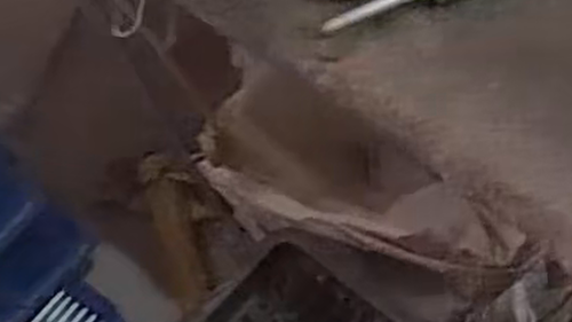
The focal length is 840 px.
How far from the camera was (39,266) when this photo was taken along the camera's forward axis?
0.854 m

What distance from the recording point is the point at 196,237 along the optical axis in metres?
1.054

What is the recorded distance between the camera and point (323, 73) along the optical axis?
38.7 cm

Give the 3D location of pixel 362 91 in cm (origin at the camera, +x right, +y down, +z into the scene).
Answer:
(3.4, -3.1, 37.4)

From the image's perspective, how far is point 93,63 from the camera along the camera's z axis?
3.858ft

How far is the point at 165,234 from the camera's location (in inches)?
42.30

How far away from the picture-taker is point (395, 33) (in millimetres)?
388

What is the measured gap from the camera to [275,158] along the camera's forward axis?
855 millimetres

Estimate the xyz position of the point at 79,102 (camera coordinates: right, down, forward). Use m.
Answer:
(-0.266, -0.077, 1.184)

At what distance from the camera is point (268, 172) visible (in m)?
0.859

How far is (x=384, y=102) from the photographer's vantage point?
1.210 feet

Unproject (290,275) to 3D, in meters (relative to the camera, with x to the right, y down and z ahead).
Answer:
(0.005, 0.095, 0.713)
